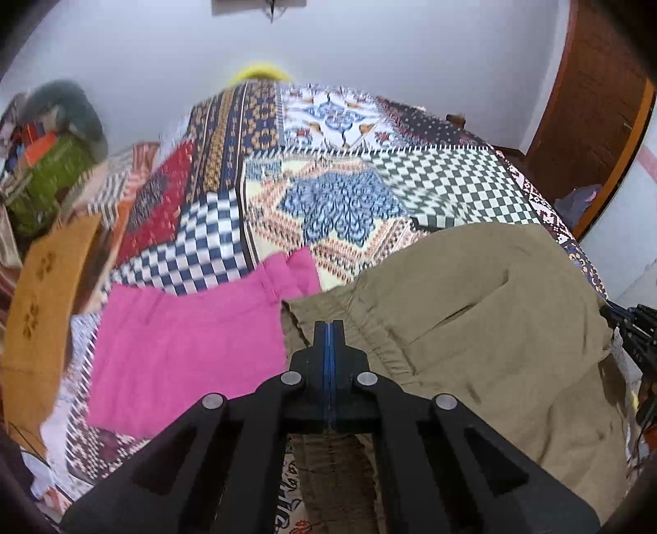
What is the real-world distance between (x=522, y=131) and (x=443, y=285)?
2353 mm

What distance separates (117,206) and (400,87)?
4.661ft

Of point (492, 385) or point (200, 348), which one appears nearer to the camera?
point (492, 385)

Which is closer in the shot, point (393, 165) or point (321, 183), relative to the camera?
point (321, 183)

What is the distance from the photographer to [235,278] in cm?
25.9

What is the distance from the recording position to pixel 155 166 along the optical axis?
0.383 metres

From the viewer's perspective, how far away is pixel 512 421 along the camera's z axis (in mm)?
99

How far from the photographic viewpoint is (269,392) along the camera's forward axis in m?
0.071

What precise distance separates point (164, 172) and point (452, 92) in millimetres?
1634

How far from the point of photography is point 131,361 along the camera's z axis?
0.168 metres

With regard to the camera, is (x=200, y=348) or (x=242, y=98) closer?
(x=200, y=348)

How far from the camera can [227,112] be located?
364mm

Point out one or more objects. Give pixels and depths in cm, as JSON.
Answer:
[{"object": "patchwork bedspread", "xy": [349, 197], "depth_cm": 25.8}, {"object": "pink garment", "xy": [185, 349], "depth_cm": 19.1}, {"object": "khaki pants", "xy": [472, 312], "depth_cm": 16.3}, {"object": "bed", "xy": [329, 197], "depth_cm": 26.0}]

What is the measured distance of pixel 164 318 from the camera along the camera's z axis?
216 millimetres

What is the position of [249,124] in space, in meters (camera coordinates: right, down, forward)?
(-0.131, -0.229, 0.352)

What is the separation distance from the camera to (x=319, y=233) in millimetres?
249

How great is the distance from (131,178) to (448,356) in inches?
30.38

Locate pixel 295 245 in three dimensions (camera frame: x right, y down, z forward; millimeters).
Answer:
(-34, -19, 251)
